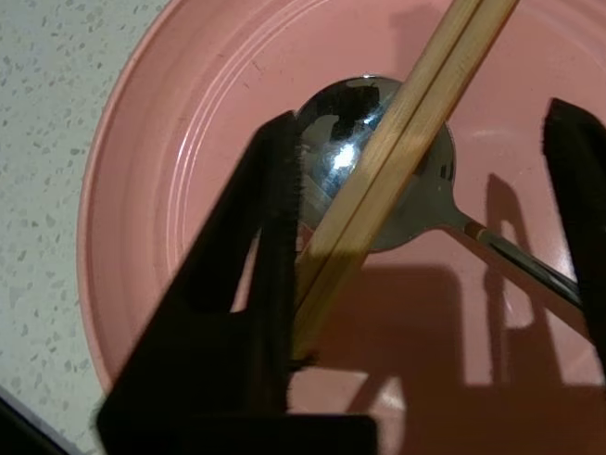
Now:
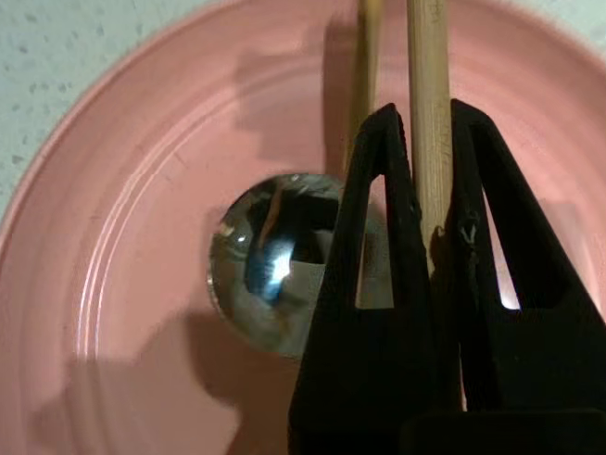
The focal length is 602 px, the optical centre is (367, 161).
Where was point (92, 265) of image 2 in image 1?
[179, 161]
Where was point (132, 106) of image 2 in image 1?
[211, 16]
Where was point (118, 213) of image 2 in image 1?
[201, 115]
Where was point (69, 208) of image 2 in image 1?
[158, 109]
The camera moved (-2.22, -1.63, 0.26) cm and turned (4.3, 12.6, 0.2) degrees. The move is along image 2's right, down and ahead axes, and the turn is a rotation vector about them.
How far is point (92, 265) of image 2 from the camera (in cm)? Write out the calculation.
Match in image 1: (179, 161)
Lens distortion: small
Without the rotation = (179, 161) rotated by (-4.3, -12.6, -0.2) degrees = (19, 210)
Parallax in x = 19 − 92 = -73 px
Pixels from centre = 19 − 367 = -348 px
Depth = (focal length × move right − pixels from centre × move ahead) ÷ parallax = (602 × (-2.22) − (-348) × 0.26) ÷ (-73) = (-1336.44 − (-90.48)) ÷ (-73) = -1245.96 ÷ (-73) = 17.1 cm
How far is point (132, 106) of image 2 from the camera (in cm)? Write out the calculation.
Match in image 1: (211, 16)
Lens distortion: small
Without the rotation = (211, 16) rotated by (-4.3, -12.6, -0.2) degrees = (62, 54)
Parallax in x = 62 − 132 = -70 px
Pixels from centre = 62 − 367 = -305 px
Depth = (focal length × move right − pixels from centre × move ahead) ÷ parallax = (602 × (-2.22) − (-305) × 0.26) ÷ (-70) = (-1336.44 − (-79.3)) ÷ (-70) = -1257.14 ÷ (-70) = 18.0 cm
